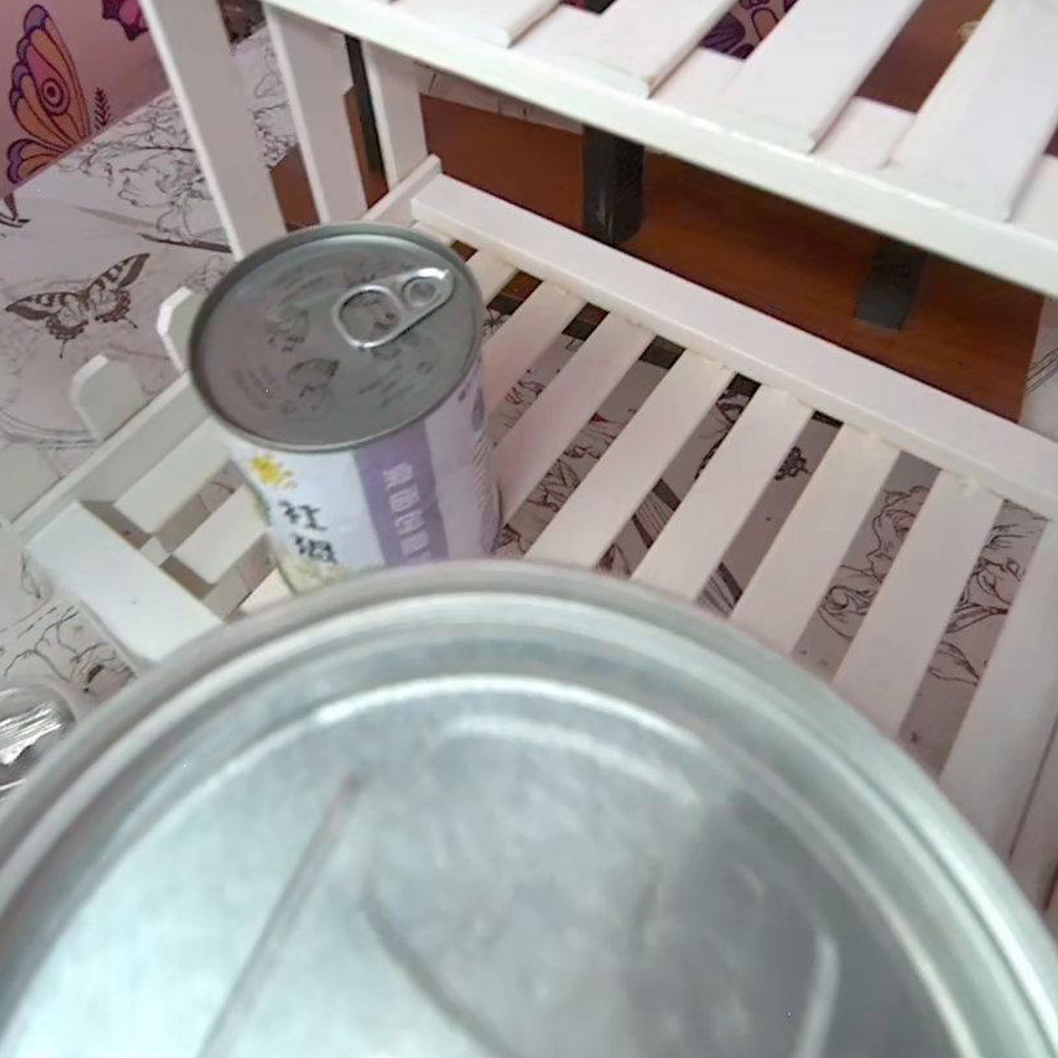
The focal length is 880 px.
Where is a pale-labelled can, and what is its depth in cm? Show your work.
Pixel: (337, 333)
Opposite edges: (222, 424), (478, 377)
Size in the image = √((478 − 222)² + (424 − 377)²) = 260 px
True size ≈ 6.1 cm
Depth = focal length × true size / size in the image = 880 × 6.1 / 260 = 20.6 cm
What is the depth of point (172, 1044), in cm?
8.1
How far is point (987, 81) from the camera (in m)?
0.148
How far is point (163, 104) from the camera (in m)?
0.680
